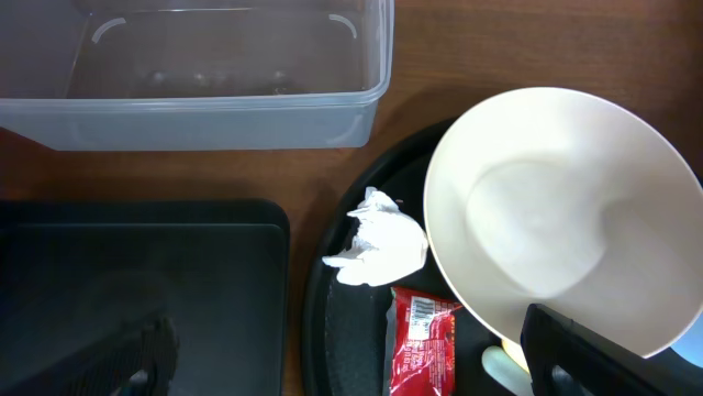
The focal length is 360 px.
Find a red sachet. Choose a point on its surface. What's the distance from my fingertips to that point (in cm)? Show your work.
Where the fingertips would meet: at (349, 326), depth ≈ 9.5 cm
Red sachet: at (421, 318), depth ≈ 26.3 cm
Ahead = object depth - fingertip depth = 26.3 - 9.5 = 16.8 cm
Right of the fingertips ≈ 5.1 cm
Down from the fingertips ≈ 5.4 cm
Total distance = sqrt(ahead^2 + right^2 + down^2) = sqrt(16.8^2 + 5.1^2 + 5.4^2) = 18.4 cm
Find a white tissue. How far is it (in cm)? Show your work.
Pixel: (387, 254)
Edges: (352, 284), (404, 214)
Apparent size = sqrt((404 - 352)^2 + (284 - 214)^2) = 87 px
True size ≈ 6.7 cm
Depth = focal length * true size / apparent size = 360 * 6.7 / 87 = 27.7 cm
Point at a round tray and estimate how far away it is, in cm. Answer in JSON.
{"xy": [345, 308], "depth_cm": 27.9}
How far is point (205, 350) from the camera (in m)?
0.271
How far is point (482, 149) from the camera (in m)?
0.303
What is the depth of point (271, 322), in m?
0.277
